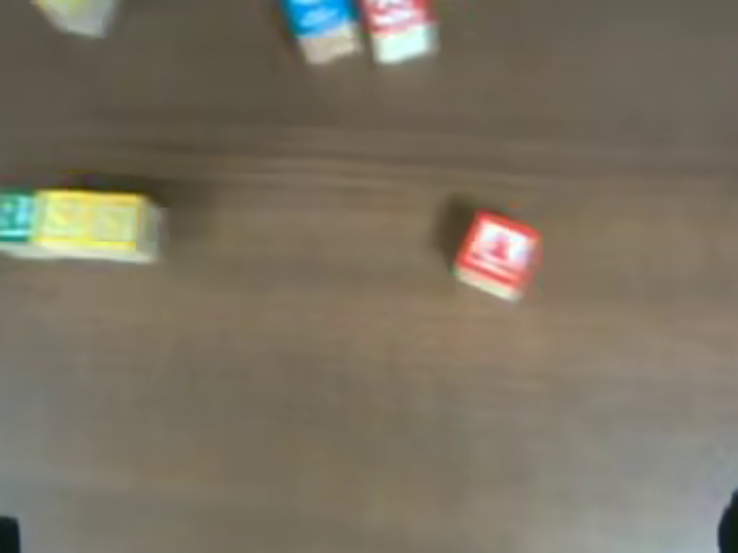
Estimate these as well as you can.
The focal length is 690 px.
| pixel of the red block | <497, 251> |
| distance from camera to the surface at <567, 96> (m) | 0.388 |
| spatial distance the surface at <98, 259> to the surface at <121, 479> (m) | 0.127 |
